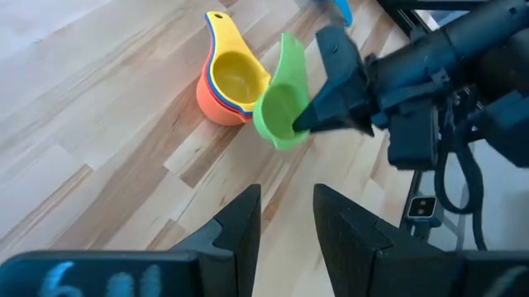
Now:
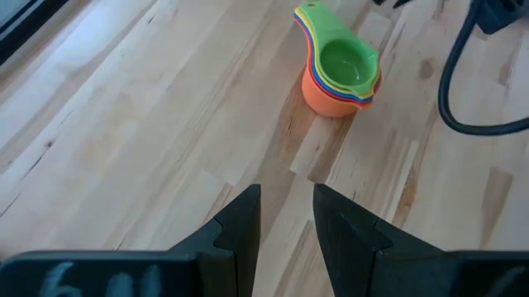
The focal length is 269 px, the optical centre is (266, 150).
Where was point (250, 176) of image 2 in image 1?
[116, 162]
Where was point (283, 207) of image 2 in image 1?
[146, 202]
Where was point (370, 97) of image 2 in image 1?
[253, 113]
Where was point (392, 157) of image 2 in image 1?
[264, 173]
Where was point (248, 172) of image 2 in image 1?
[116, 158]
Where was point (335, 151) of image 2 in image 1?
[214, 156]
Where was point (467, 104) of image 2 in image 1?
[333, 142]
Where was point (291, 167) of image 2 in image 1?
[165, 163]
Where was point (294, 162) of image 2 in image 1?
[170, 158]
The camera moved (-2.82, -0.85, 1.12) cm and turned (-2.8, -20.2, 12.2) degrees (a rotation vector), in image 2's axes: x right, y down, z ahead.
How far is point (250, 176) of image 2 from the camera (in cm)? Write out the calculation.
Match in image 1: (116, 162)
Lens distortion: small
Corrected for the turn = (116, 162) rotated by (2.8, 20.2, -12.2) degrees = (227, 167)
Shift in x = 227 − 250 = -23 px
Pixels from centre = 227 − 266 = -39 px
Depth = (focal length × move right − pixels from centre × move ahead) / shift = (269 × (-2.82) − (-39) × 1.12) / (-23) = (-758.58 − (-43.68)) / (-23) = -714.9 / (-23) = 31.1 cm
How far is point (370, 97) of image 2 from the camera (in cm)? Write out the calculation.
Match in image 1: (253, 113)
Lens distortion: small
Corrected for the turn = (253, 113) rotated by (2.8, 20.2, -12.2) degrees = (340, 91)
Shift in x = 340 − 370 = -30 px
Pixels from centre = 340 − 266 = 74 px
Depth = (focal length × move right − pixels from centre × move ahead) / shift = (269 × (-2.82) − 74 × 1.12) / (-30) = (-758.58 − 82.88) / (-30) = -841.46 / (-30) = 28.0 cm
